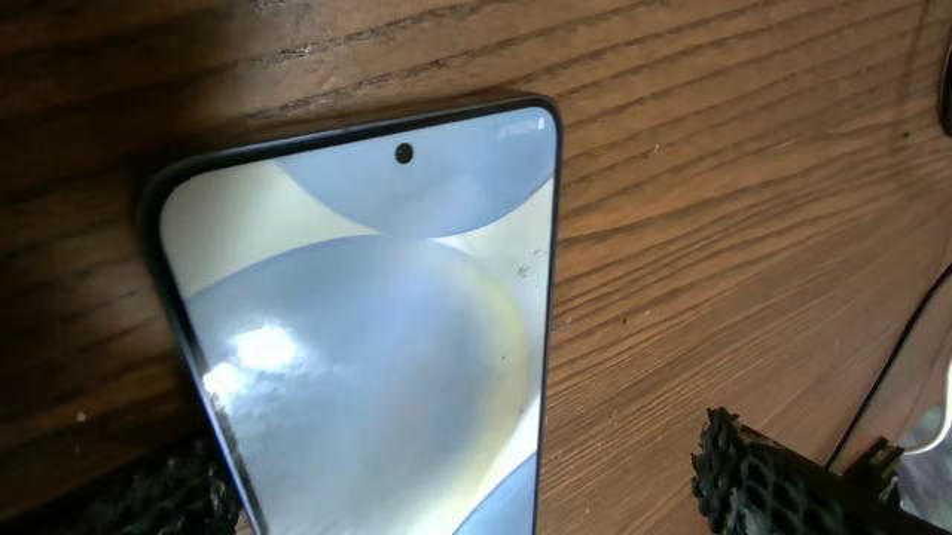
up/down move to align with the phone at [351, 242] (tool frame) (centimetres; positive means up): 3.9
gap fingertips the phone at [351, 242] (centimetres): 4.5
